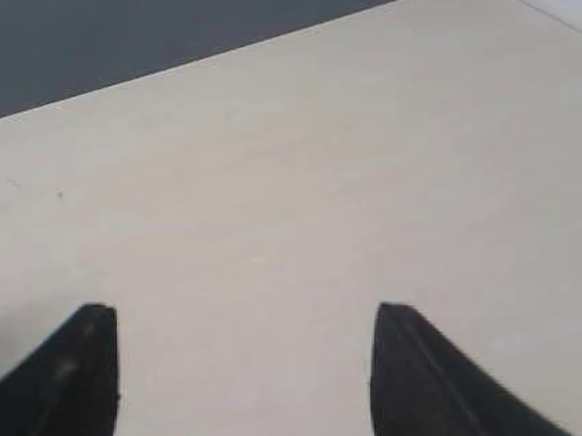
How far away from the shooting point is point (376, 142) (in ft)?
1.61

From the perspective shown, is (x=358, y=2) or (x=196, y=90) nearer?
(x=196, y=90)

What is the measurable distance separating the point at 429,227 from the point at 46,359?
339 mm

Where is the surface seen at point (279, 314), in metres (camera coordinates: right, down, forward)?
(-0.006, 0.053, 0.379)

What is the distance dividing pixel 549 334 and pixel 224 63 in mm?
409

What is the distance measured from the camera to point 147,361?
0.37 m

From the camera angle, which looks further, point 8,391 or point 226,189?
point 226,189

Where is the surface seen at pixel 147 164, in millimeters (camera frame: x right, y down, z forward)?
(-113, -42, 528)

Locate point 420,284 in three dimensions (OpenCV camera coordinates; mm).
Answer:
(70, 35, 377)

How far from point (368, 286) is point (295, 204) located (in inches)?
3.67

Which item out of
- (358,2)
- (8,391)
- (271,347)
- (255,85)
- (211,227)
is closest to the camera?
(8,391)

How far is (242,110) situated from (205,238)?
161 mm

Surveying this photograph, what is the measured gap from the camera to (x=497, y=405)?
0.290 ft

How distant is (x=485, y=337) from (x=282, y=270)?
120 mm

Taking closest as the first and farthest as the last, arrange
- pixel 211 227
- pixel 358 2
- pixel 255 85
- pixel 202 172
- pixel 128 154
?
pixel 211 227 → pixel 202 172 → pixel 128 154 → pixel 255 85 → pixel 358 2

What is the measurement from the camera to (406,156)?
0.47 metres

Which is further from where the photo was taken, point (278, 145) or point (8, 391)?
point (278, 145)

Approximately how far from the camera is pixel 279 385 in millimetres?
342

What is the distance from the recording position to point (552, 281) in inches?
14.31

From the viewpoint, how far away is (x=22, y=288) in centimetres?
43.8

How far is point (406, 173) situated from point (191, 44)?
21.56 inches

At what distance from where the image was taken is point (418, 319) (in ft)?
0.37

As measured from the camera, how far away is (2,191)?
53.7 cm
